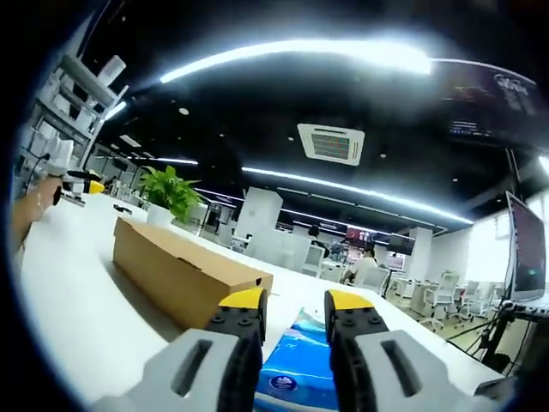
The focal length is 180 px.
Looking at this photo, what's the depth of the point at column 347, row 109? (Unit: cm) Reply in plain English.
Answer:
From the viewpoint of this photo, the point at column 347, row 109 is 200.2 cm away.
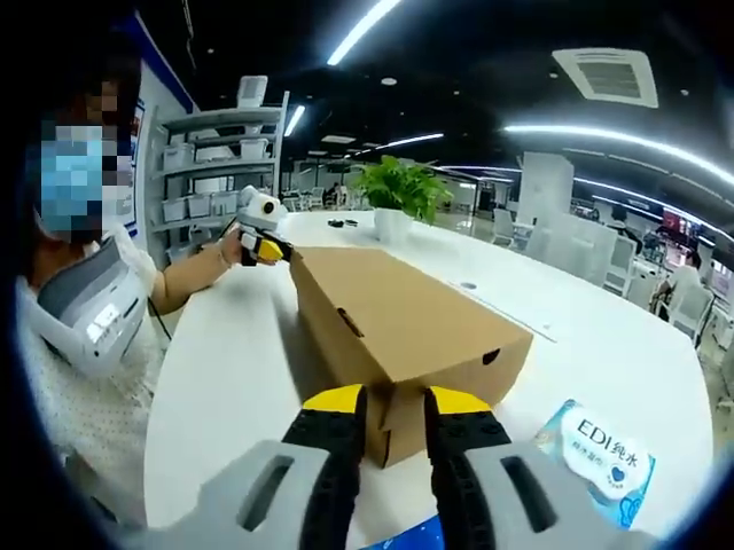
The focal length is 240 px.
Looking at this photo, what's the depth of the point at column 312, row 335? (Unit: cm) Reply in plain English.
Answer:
From the viewpoint of this photo, the point at column 312, row 335 is 27.4 cm away.
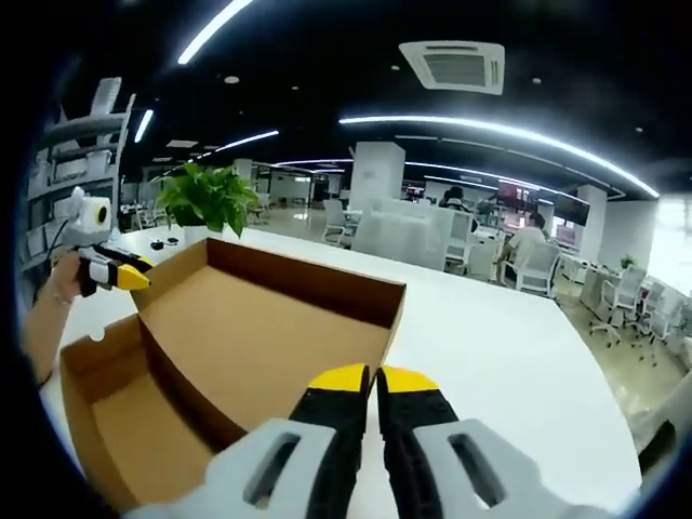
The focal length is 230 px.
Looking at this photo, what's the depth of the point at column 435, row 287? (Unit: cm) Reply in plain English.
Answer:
From the viewpoint of this photo, the point at column 435, row 287 is 66.9 cm away.
